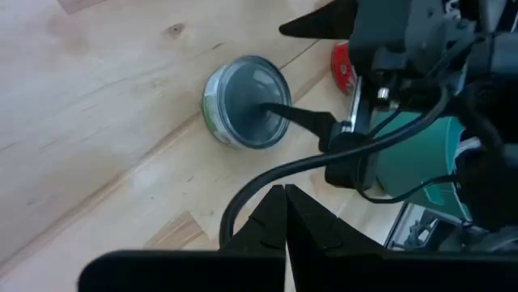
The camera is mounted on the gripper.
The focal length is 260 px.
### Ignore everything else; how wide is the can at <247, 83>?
about 8.7 cm

